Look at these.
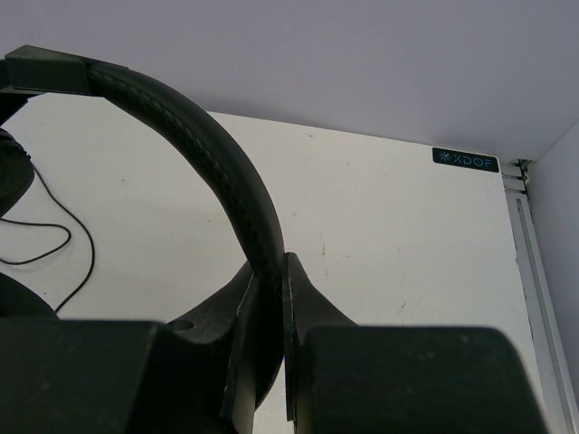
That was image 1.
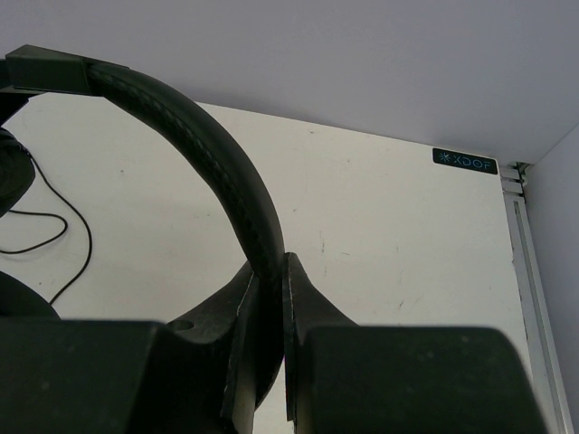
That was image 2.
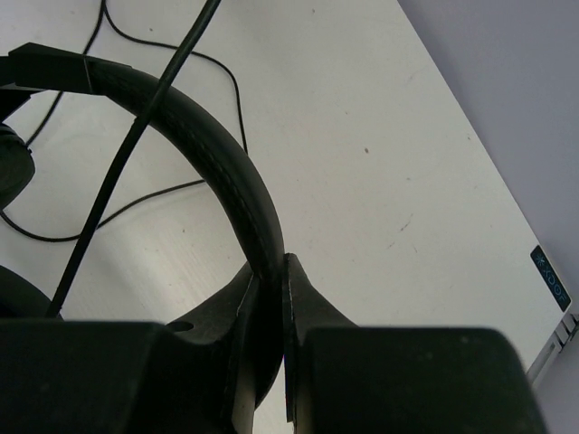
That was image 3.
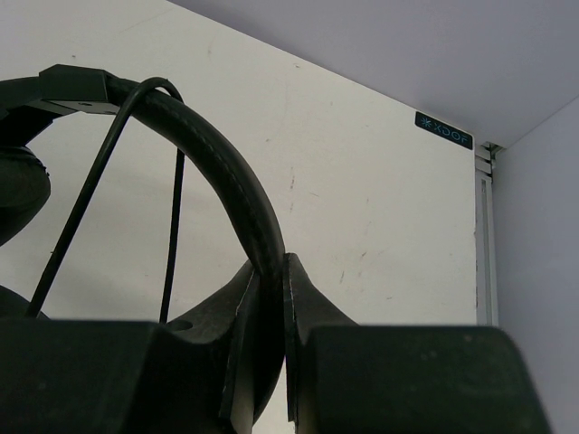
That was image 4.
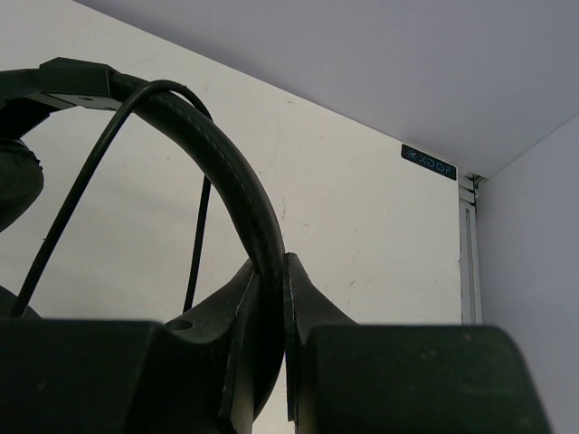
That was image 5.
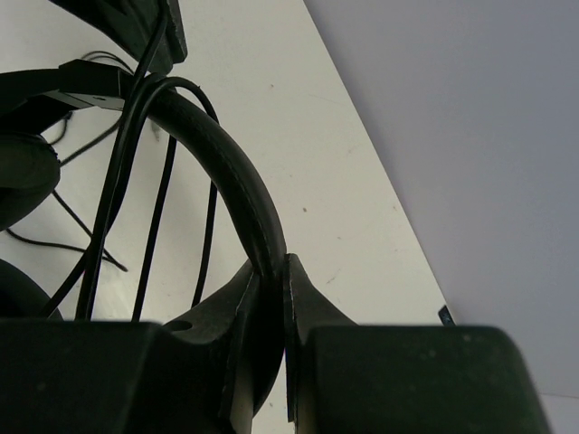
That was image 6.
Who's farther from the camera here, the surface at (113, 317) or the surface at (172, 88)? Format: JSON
{"value": "surface at (113, 317)"}
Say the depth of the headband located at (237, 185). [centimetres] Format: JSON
{"value_cm": 11}
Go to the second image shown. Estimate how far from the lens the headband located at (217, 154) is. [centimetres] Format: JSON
{"value_cm": 11}
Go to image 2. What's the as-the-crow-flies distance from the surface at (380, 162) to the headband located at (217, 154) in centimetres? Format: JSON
{"value_cm": 51}
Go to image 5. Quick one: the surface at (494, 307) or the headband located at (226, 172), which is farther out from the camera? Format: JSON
{"value": "surface at (494, 307)"}
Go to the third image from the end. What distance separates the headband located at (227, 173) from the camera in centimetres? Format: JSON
{"value_cm": 11}
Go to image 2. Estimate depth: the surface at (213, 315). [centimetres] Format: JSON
{"value_cm": 9}
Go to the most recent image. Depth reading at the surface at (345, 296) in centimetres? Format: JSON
{"value_cm": 54}
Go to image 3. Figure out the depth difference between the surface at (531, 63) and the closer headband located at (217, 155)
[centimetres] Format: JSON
{"value_cm": 37}
